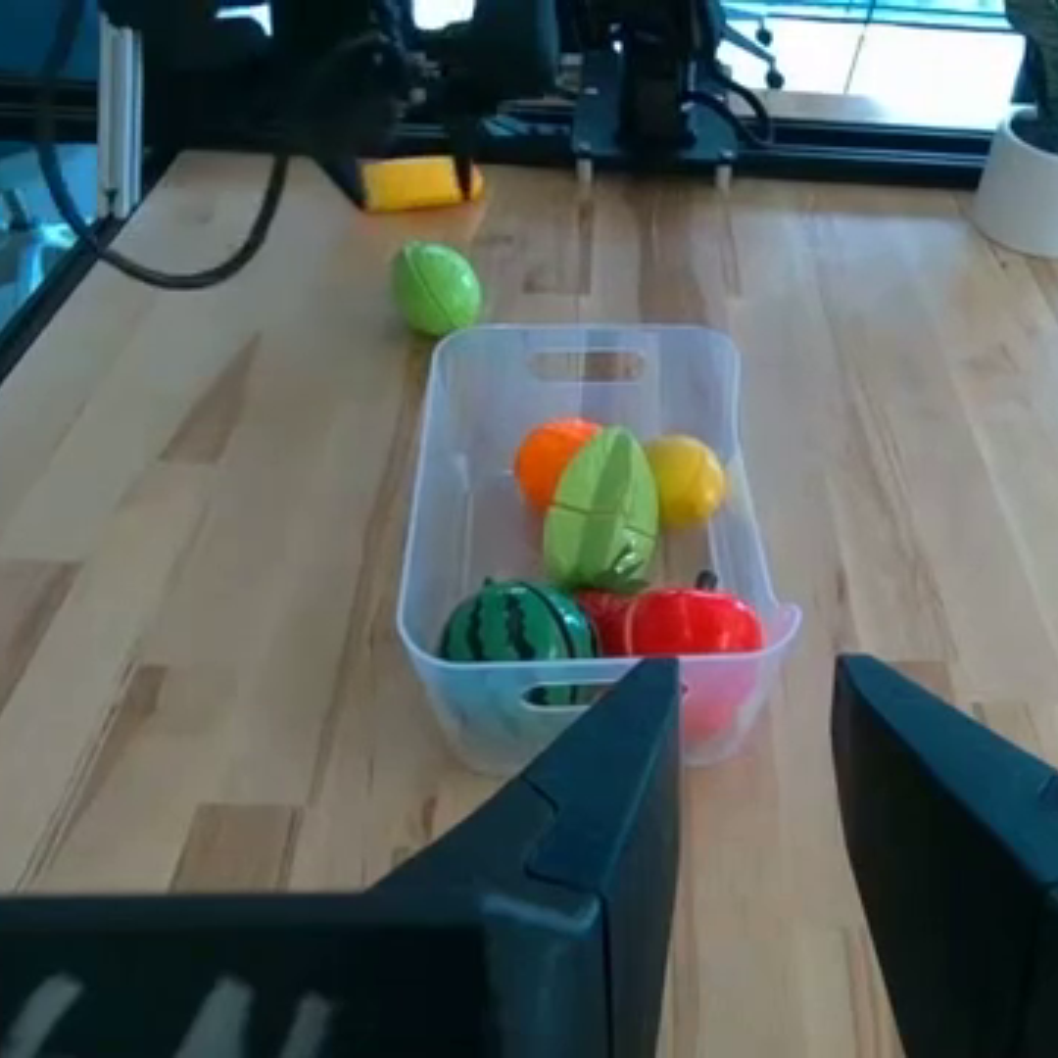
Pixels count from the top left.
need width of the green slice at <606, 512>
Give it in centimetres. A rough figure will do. Approximately 4 cm.
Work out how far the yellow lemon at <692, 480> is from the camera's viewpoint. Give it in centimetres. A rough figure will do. 42 cm or so.
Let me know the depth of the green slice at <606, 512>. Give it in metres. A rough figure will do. I'd say 0.38 m.
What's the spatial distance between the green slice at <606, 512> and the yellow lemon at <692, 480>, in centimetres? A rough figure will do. approx 5 cm
